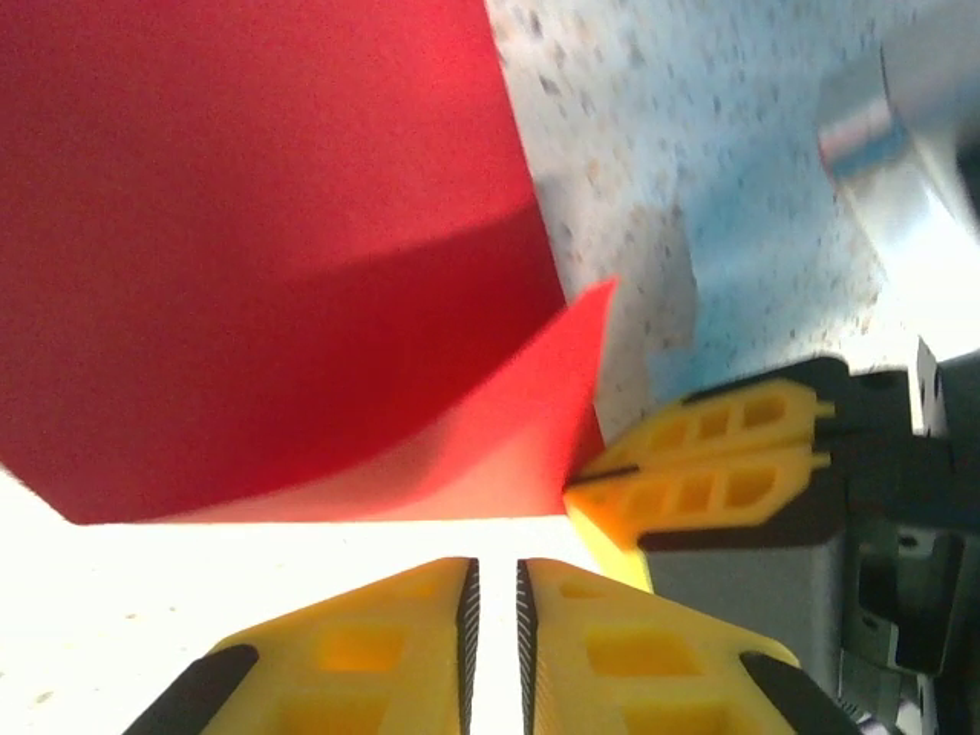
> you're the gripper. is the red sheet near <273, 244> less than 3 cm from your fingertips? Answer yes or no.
No.
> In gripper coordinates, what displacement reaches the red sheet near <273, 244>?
3.7 cm to the left, 4.7 cm up, 2.7 cm forward.
